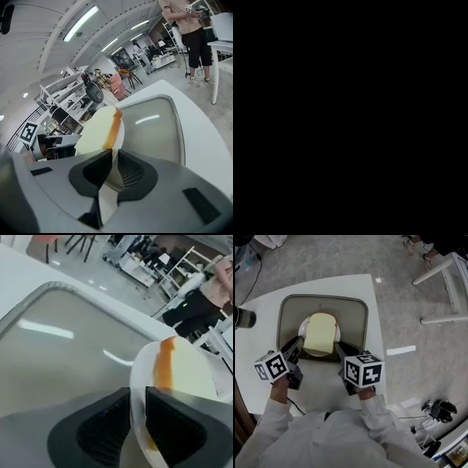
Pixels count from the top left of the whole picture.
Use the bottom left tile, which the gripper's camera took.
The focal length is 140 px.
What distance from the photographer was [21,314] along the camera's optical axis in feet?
0.502

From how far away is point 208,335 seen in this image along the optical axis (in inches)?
42.60

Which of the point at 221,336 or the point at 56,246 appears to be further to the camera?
the point at 56,246

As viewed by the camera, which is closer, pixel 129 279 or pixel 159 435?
pixel 159 435

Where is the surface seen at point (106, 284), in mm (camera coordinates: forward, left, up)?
(2188, 188, 1100)

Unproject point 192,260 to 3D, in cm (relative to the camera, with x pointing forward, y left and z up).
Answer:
(355.4, -242.9, 287.1)

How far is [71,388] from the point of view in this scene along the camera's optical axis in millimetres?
150

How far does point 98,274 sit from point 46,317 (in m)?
2.372

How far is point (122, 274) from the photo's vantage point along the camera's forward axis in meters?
3.038

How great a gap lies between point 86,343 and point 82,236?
2408 millimetres

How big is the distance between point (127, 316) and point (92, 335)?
0.125 m

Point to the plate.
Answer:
(135, 378)

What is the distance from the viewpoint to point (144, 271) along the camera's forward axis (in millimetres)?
3153

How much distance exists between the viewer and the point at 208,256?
10.716ft

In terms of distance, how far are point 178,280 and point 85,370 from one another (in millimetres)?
4820

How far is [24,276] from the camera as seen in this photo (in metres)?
0.186

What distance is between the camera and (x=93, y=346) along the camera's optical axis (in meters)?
0.201

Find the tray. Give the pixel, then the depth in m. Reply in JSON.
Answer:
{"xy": [17, 366], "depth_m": 0.126}

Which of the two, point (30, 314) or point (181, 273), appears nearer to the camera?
point (30, 314)
